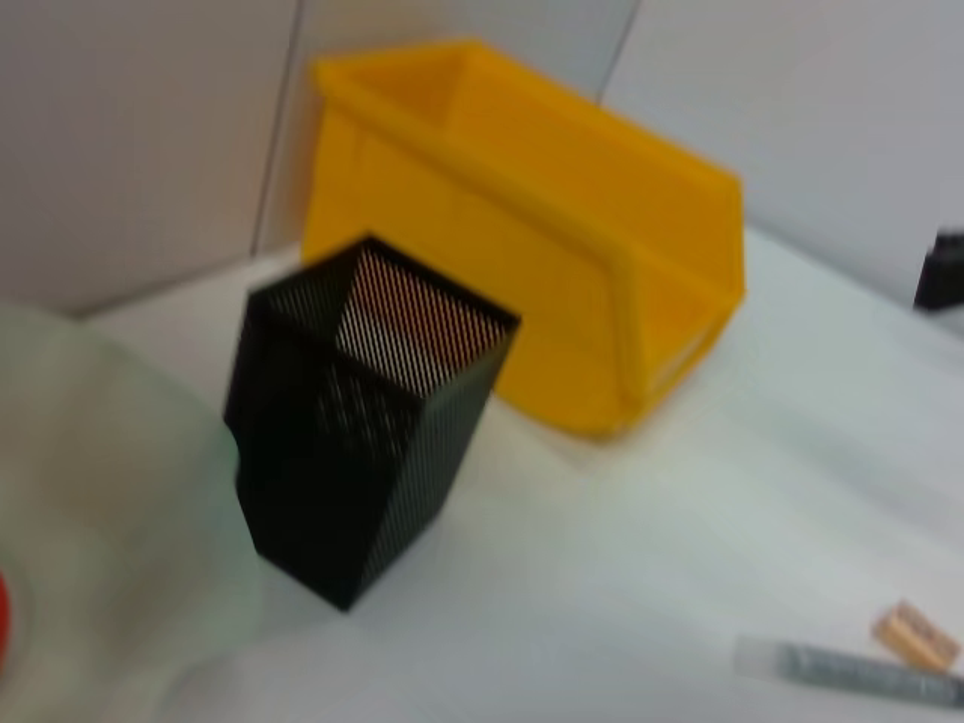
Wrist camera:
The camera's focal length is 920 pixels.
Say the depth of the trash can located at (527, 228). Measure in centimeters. About 42.2 centimeters.
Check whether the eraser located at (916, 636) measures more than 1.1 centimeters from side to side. Yes.
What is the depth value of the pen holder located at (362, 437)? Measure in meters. Approximately 0.302 meters.
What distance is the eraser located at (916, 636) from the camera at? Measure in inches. It's 16.2 inches away.
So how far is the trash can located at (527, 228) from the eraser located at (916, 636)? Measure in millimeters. My estimate is 252 millimeters.
